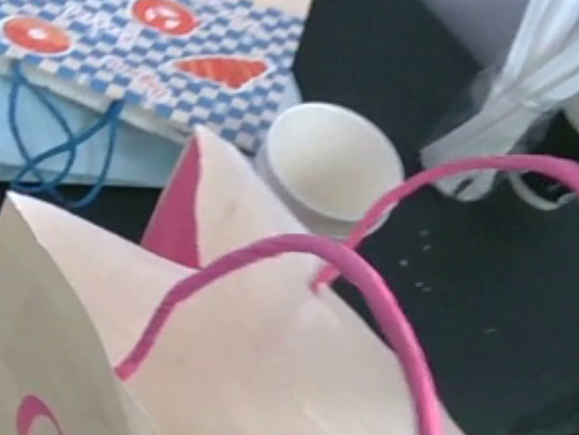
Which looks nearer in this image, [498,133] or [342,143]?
[342,143]

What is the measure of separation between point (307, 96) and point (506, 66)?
0.169 m

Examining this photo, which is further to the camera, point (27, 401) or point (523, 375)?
point (523, 375)

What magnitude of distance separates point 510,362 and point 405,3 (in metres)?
0.402

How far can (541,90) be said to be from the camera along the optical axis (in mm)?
609

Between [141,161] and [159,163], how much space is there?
0.043ft

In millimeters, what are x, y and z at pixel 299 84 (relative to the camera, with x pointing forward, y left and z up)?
(703, -9, 114)

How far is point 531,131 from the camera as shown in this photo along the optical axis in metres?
0.658

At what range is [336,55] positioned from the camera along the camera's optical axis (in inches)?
29.27

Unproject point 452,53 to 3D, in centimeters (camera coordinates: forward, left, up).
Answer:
(81.3, -16.2, 16.2)

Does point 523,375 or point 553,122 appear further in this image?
point 553,122

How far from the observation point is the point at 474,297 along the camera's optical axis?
24.91 inches

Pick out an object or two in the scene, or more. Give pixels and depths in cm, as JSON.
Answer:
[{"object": "takeout cup", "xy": [328, 167], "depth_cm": 50.6}]

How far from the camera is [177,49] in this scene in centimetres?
60.9

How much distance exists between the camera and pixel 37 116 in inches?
21.30

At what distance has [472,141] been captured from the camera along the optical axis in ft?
2.155

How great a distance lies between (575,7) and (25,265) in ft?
1.661

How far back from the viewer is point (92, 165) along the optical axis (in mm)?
545
